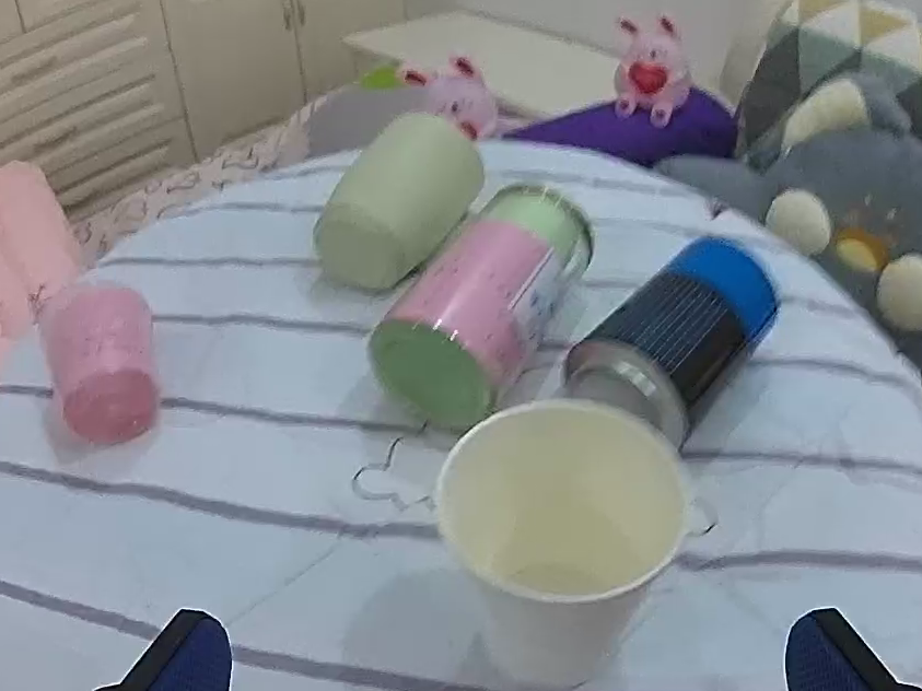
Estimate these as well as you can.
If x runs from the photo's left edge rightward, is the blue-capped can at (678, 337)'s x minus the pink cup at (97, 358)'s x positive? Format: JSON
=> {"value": "yes"}
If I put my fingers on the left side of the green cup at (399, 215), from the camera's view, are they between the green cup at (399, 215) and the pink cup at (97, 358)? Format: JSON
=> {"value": "yes"}
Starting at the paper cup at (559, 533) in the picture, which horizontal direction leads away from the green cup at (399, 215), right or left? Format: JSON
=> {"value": "right"}
